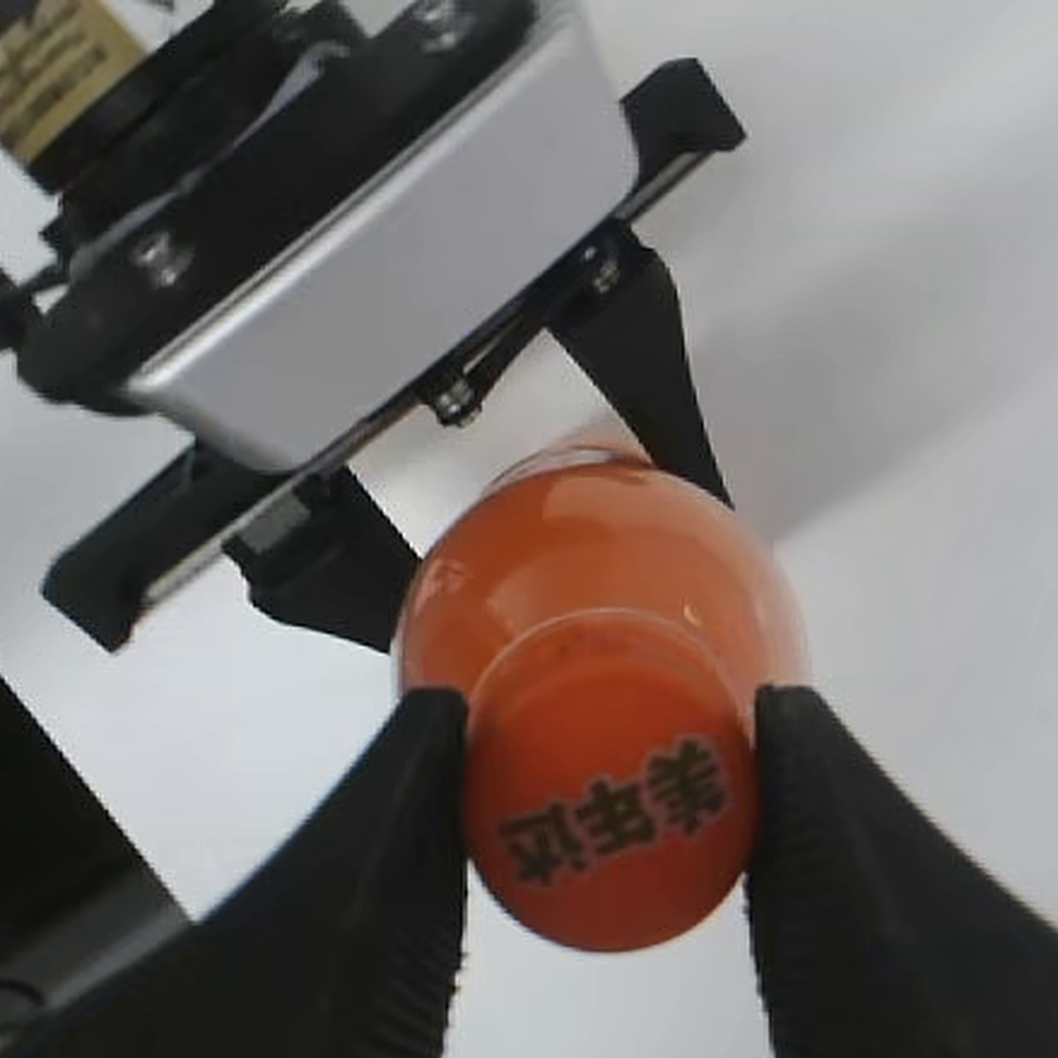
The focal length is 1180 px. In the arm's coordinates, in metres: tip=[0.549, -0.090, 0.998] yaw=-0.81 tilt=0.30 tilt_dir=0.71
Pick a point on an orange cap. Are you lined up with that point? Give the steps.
Orange cap: pixel (608, 820)
Where the gripper would land: (613, 782)
Error right in the image ≈ -0.001 m
Error up in the image ≈ -0.001 m
Image right, in the arm's axes = (cos(yaw), sin(yaw)) = (cos(-0.81), sin(-0.81)) = (0.689, -0.724)
Image up, in the arm's axes = (-sin(yaw), cos(yaw)) = (0.724, 0.689)
Move = error right · image right + error up · image up = -0.001 · (0.689, -0.724) + (-0.001) · (0.724, 0.689) = (-0.001, 0.000) m
New position = tip + move = (0.549, -0.090) + (-0.001, 0.000) = (0.548, -0.090) m
Length of the move = √((-0.001)² + 0.000²) = 0.001 m
Lined up (within 0.02 m)? 0.001 < 0.02, so yes
